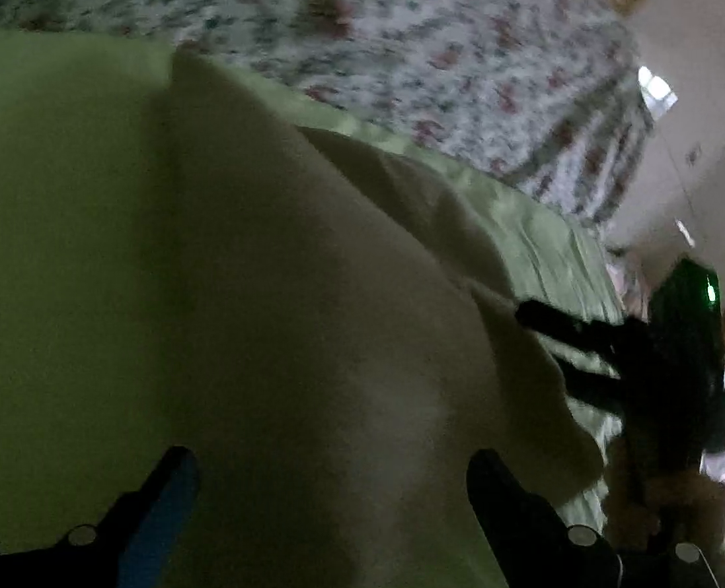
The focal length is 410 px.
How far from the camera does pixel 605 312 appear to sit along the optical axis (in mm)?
566

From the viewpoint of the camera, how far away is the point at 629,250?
56.87 inches

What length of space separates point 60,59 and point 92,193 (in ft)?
0.51

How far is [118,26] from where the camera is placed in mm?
252

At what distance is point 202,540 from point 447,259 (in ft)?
0.69

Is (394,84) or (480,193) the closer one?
(394,84)

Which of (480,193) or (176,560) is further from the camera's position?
(480,193)

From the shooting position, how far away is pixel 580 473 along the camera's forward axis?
0.21m

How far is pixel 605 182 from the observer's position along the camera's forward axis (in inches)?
26.88

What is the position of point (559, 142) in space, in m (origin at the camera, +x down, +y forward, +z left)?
(-0.253, 0.579, -0.320)

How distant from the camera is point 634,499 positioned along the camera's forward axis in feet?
0.62

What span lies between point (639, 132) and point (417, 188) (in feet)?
2.36

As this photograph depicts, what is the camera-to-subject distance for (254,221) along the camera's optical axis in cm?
18.2

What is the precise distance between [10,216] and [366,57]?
34.7 cm

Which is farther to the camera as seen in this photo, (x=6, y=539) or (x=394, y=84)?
(x=394, y=84)

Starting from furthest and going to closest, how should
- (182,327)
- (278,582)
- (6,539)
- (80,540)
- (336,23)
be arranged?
1. (336,23)
2. (182,327)
3. (278,582)
4. (6,539)
5. (80,540)

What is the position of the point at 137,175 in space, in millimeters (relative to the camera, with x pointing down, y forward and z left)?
(-71, 201, 125)

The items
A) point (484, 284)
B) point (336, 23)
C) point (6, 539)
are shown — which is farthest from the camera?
point (336, 23)

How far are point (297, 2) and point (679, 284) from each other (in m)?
0.38

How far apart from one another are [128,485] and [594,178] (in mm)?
812

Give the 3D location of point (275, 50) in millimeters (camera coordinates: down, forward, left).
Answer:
(-236, 335, 76)

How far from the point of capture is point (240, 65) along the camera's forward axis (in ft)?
1.10

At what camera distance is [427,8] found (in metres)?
0.34
